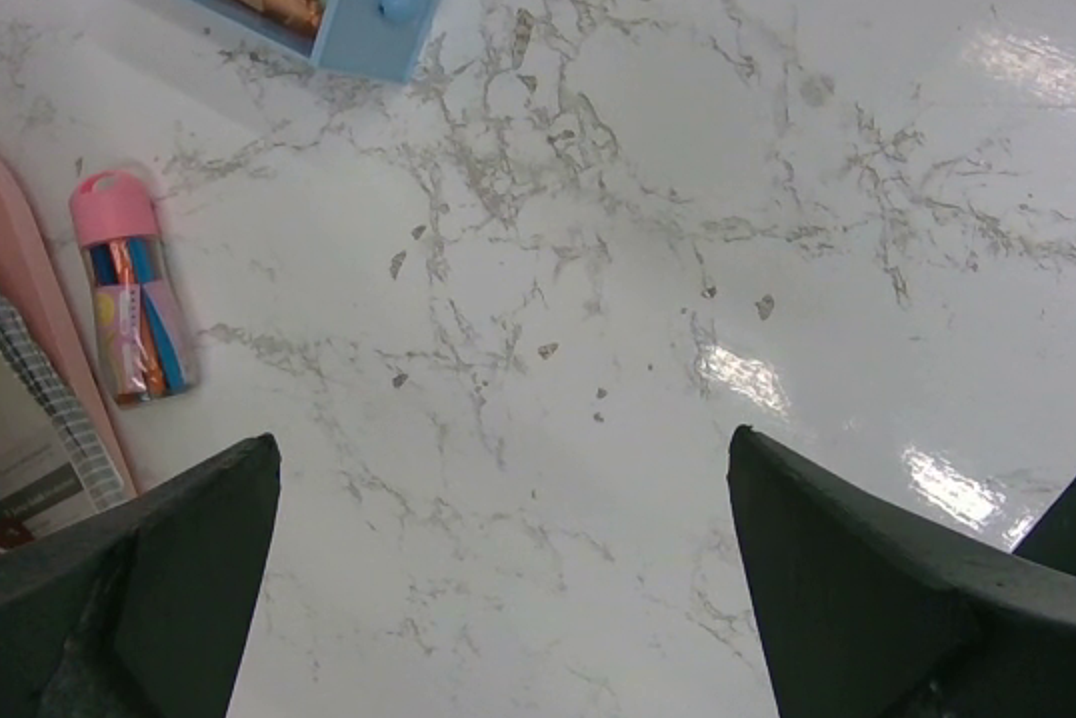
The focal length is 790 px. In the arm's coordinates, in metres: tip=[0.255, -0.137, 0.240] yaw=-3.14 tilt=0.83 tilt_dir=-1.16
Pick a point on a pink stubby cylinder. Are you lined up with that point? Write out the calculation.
Pink stubby cylinder: at (135, 287)
Where the gripper would land if lowered straight down: (705, 325)
Error right in the image ≈ -0.304 m
Error up in the image ≈ 0.014 m
Image right, in the arm's axes = (cos(yaw), sin(yaw)) = (cos(-3.14), sin(-3.14)) = (-1.000, -0.002)
Image up, in the arm's axes = (-sin(yaw), cos(yaw)) = (0.002, -1.000)
Move = error right · image right + error up · image up = -0.304 · (-1.000, -0.002) + 0.014 · (0.002, -1.000) = (0.304, -0.013) m
New position = tip + move = (0.255, -0.137) + (0.304, -0.013) = (0.559, -0.150) m
Length of the move = √(0.304² + (-0.013)²) = 0.304 m
Lined up (within 0.02 m)? 0.304 ≥ 0.02, so no
